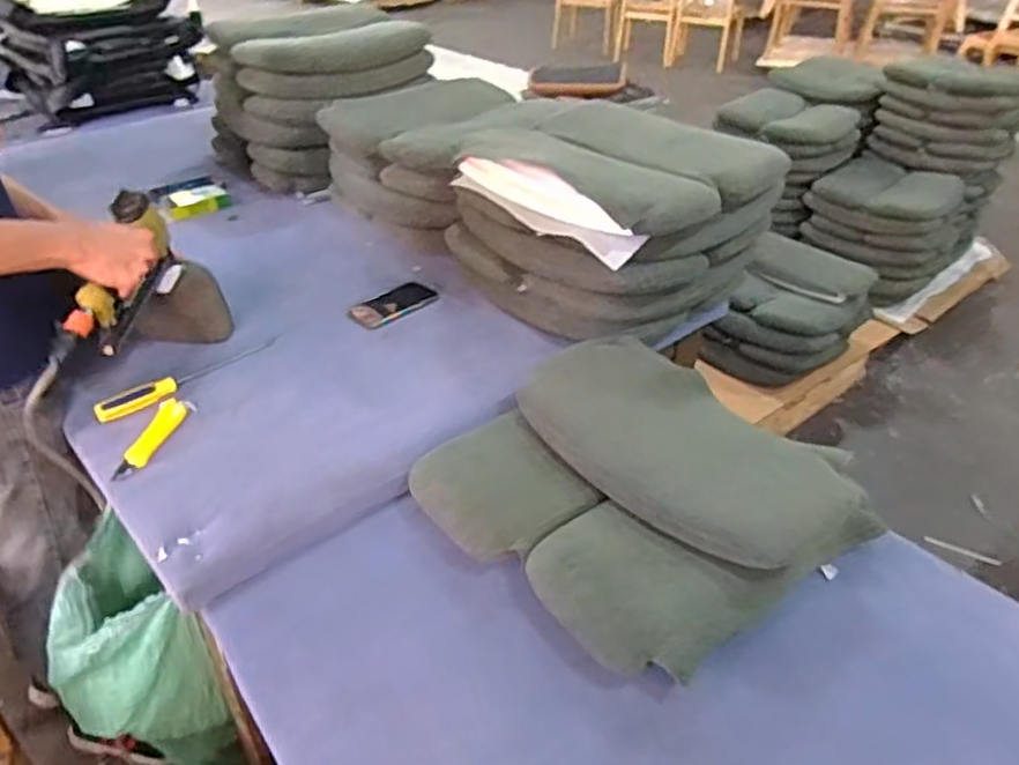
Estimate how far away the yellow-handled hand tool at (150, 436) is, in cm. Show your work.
Edge pixels: (182, 400), (115, 480)
Real size across the view: about 14.5 cm
Apparent size = sqrt((182 - 115)^2 + (480 - 400)^2) = 104 px
Focal length: about 750 px
Depth = focal length * real size / apparent size = 750 * 14.5 / 104 = 104.6 cm
